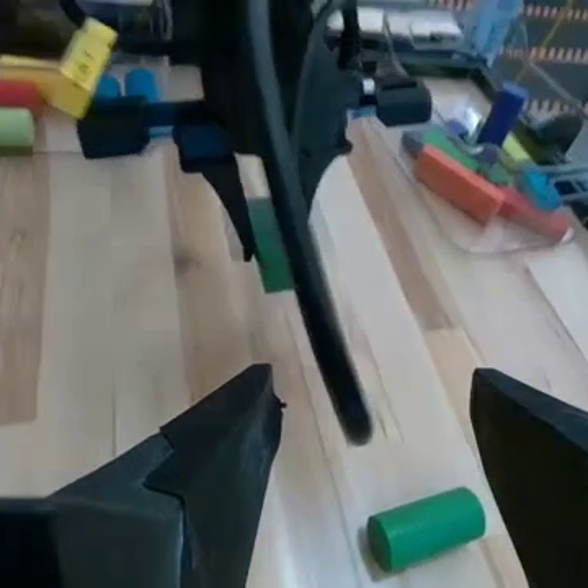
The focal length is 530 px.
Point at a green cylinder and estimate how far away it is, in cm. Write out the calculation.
Position in the image: (430, 525)
Opposite edges: (369, 548), (482, 511)
Apparent span = sqrt((482 - 369)^2 + (548 - 511)^2) = 119 px
Real span: about 6.6 cm
Depth = focal length * real span / apparent span = 530 * 6.6 / 119 = 29.4 cm
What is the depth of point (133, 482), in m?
0.062
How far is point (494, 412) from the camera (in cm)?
9.7
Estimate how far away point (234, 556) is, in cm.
8.3
